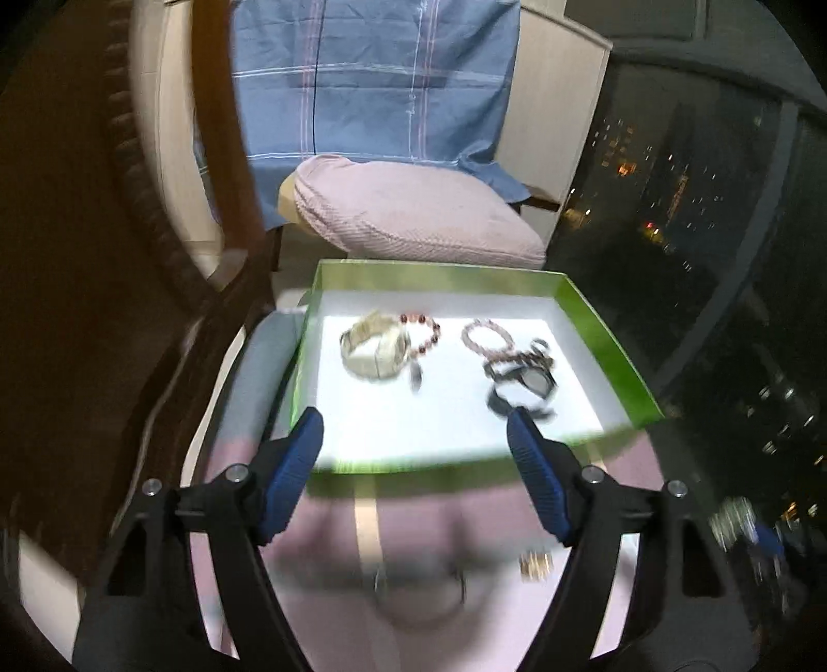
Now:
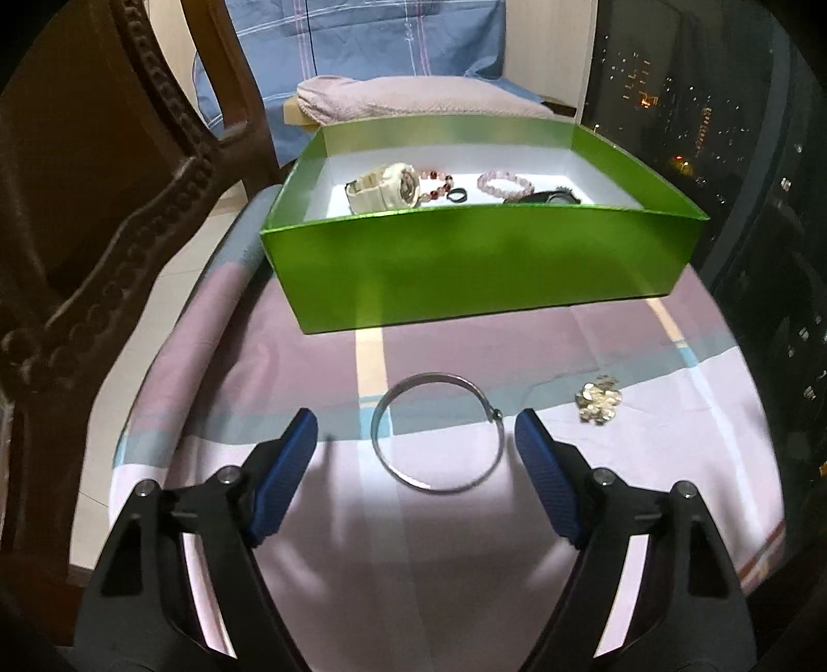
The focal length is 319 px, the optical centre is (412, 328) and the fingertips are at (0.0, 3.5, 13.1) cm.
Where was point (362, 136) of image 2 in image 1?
[357, 277]
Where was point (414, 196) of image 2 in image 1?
[405, 356]
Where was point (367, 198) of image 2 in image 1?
[361, 362]
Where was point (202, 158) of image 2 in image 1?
[207, 321]
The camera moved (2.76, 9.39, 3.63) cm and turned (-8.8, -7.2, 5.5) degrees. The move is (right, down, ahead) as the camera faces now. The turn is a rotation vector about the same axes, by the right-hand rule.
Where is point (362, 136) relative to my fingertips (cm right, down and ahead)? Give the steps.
Same point in image 1: (357, 277)
Lens distortion: too large to triangulate
Depth by eye ≈ 26.8 cm
Right of the camera ≈ -5.0 cm
Down from the camera ≈ -18.8 cm
From the fingertips = (right, down, depth) - fingertips = (-5.0, -18.8, 26.8) - (0.0, 3.5, 13.1) = (-5.0, -22.3, 13.7) cm
Is that point where the fingertips would close? no
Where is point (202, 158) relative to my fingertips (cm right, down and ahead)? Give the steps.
Same point in image 1: (207, 321)
Lens distortion: too large to triangulate
Depth by eye ≈ 15.8 cm
Right of the camera ≈ -14.3 cm
Down from the camera ≈ -11.5 cm
From the fingertips = (right, down, depth) - fingertips = (-14.3, -11.5, 15.8) - (0.0, 3.5, 13.1) = (-14.3, -15.0, 2.7) cm
Is that point where the fingertips would close? no
